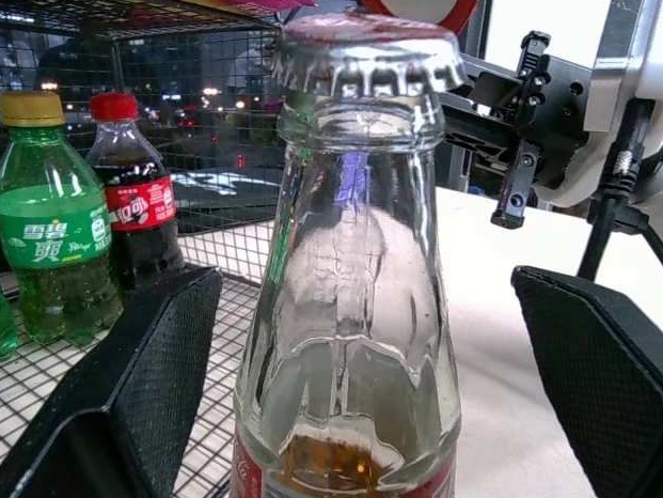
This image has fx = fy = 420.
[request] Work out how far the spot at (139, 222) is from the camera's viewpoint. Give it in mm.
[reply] Approx. 305 millimetres
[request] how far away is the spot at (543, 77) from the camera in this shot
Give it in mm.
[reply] Approx. 170 millimetres
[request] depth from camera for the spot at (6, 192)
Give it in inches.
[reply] Approx. 9.4 inches
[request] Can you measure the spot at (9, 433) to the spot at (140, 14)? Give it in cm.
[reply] Approx. 24.4 centimetres
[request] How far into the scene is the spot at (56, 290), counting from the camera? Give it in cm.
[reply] Approx. 26.2 centimetres
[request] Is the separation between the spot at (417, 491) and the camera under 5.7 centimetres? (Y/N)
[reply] N
